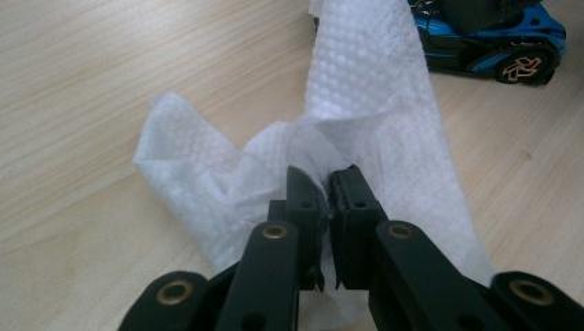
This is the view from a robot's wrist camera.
(1) Give the depth of the white embossed wipe at pixel column 372, row 90 relative to the camera.
[A] 0.169 meters
[B] 0.098 meters
Solution: B
(2) Checking: how far is pixel column 37, row 152 from my camera right now?
[A] 0.064 meters
[B] 0.124 meters
Solution: B
(3) Are the camera and pixel column 168, row 82 separated by more than 0.3 meters?
[A] Yes
[B] No
Solution: B
(4) What distance is pixel column 284, row 90 from the camera at?
[A] 1.584 meters
[B] 0.330 meters
[C] 0.723 meters
[D] 0.151 meters
Solution: D
(5) Distance of pixel column 87, row 120 from the lens?
[A] 0.272 meters
[B] 0.133 meters
[C] 0.553 meters
Solution: B
(6) how far between pixel column 37, row 152 and the white embossed wipe at pixel column 372, row 90
[A] 0.340 meters
[B] 0.216 meters
[C] 0.137 meters
Solution: C
(7) Is pixel column 44, row 68 more distant from the camera than 0.08 meters?
[A] Yes
[B] No
Solution: A
(8) depth of pixel column 300, row 69
[A] 0.517 meters
[B] 0.286 meters
[C] 0.932 meters
[D] 0.159 meters
Solution: D
